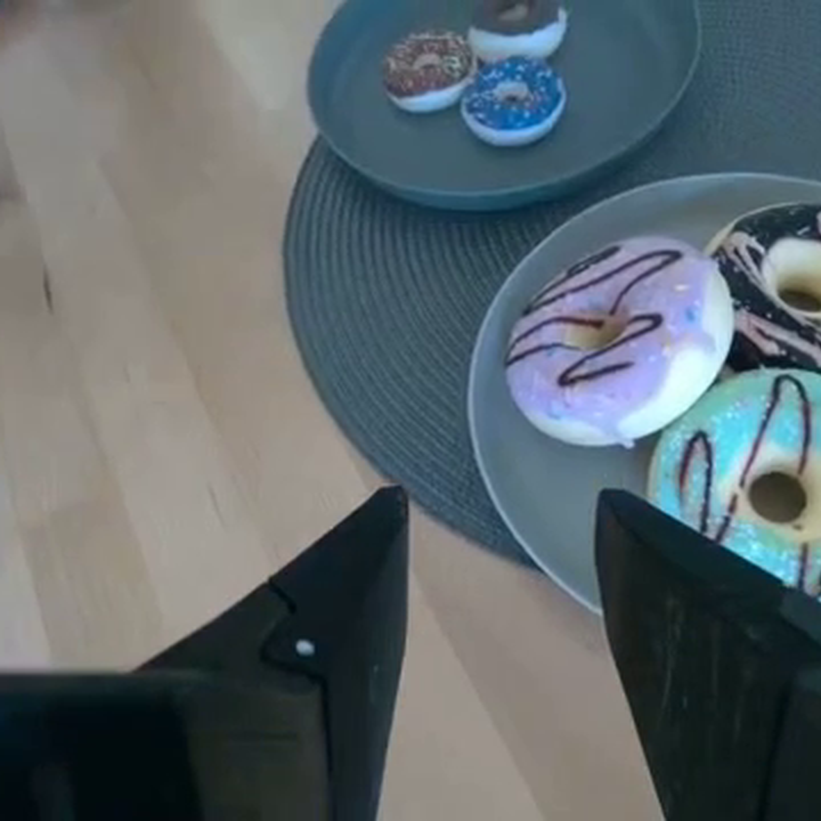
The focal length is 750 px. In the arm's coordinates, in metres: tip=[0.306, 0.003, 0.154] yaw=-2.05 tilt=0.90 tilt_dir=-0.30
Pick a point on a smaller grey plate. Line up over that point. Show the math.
Smaller grey plate: pixel (628, 115)
Where the gripper would land: (580, 704)
Gap right in the picture ~ 0.048 m
Gap up in the picture ~ 0.262 m
Picture right, in the arm's axes = (cos(yaw), sin(yaw)) = (cos(-2.05), sin(-2.05)) = (-0.461, -0.887)
Picture up, in the arm's axes = (-sin(yaw), cos(yaw)) = (0.887, -0.461)
Move = gap right * picture right + gap up * picture up = 0.048 * (-0.461, -0.887) + 0.262 * (0.887, -0.461) = (0.210, -0.163) m
Target = tip + move = (0.306, 0.003) + (0.210, -0.163) = (0.516, -0.160) m
Length of the move = sqrt(0.210**2 + (-0.163)**2) = 0.266 m
Lined up already (within 0.02 m)? 0.266 >= 0.02, so no
